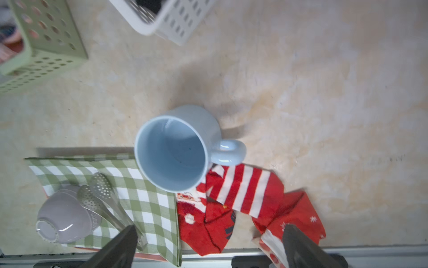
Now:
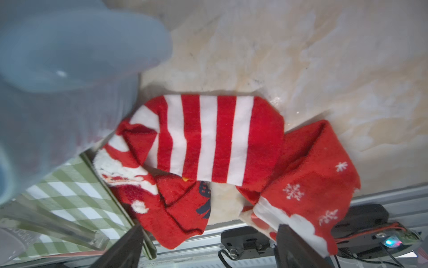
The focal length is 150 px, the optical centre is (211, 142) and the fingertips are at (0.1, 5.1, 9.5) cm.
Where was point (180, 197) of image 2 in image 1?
[217, 218]
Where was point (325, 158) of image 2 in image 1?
[304, 211]
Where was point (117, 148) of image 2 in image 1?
[200, 180]
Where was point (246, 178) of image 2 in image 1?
[260, 213]
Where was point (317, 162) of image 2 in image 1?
[299, 213]
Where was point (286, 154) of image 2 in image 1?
[283, 205]
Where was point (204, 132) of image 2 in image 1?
[242, 183]
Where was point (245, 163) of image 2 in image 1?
[261, 205]
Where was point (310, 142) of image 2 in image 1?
[296, 201]
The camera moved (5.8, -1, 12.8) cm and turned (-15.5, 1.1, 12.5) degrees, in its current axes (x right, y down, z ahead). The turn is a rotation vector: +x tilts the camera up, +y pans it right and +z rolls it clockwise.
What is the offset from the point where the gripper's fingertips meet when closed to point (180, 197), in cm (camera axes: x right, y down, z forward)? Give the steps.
In image 1: (217, 218)
Lens distortion: small
Without the rotation = (217, 218) rotated by (15.5, -1.1, -12.5) degrees = (224, 170)
Disparity in x = 224 − 180 = 44 px
Pixels from centre = 224 − 211 = 13 px
Depth = (focal length × move right − pixels from centre × move ahead) ÷ disparity = (150 × 5.8 − 13 × 12.8) ÷ 44 = (870 − 166.4) ÷ 44 = 703.6 ÷ 44 = 16.0 cm
Right of the camera ≈ -3.3 cm
Down from the camera ≈ 5.5 cm
From the fingertips = (right, down, depth) − fingertips = (-3.3, 5.5, 16.0) − (0.1, 5.1, 9.5) = (-3.4, 0.4, 6.5) cm
Between the fingers? no
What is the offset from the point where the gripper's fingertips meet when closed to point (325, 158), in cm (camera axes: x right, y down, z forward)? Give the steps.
In image 1: (304, 211)
Lens distortion: small
Without the rotation = (304, 211) rotated by (15.5, -1.1, -12.5) degrees = (302, 147)
Disparity in x = 302 − 325 = -23 px
Pixels from centre = 302 − 211 = 91 px
Depth = (focal length × move right − pixels from centre × move ahead) ÷ disparity = (150 × 5.8 − 91 × 12.8) ÷ (-23) = (870 − 1164.8) ÷ (-23) = -294.8 ÷ (-23) = 12.8 cm
Right of the camera = (x − centre x) × depth ÷ focal length = (325 − 211) × 12.8 ÷ 150 = 9.7 cm
Down from the camera = (y − centre y) × depth ÷ focal length = (158 − 142) × 12.8 ÷ 150 = 1.4 cm
From the fingertips = (right, down, depth) − fingertips = (9.7, 1.4, 12.8) − (0.1, 5.1, 9.5) = (9.6, -3.7, 3.3) cm
Between the fingers? no
